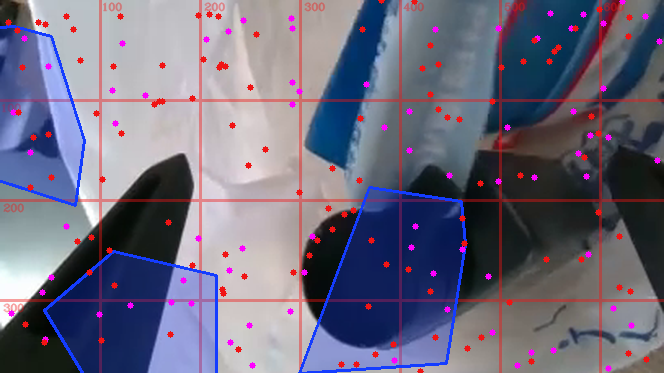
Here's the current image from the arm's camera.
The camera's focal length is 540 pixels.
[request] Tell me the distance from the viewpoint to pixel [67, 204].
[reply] 174.4 centimeters
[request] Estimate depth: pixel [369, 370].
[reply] 19.6 centimeters
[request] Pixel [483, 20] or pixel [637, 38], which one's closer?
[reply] Pixel [483, 20]
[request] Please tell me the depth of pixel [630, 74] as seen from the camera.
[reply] 17.7 centimeters
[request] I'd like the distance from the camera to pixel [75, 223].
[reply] 171.6 centimeters
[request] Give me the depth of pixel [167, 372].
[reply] 19.0 centimeters
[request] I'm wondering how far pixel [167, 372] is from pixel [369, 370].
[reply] 7.3 centimeters
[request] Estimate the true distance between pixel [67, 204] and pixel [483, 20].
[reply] 186.1 centimeters
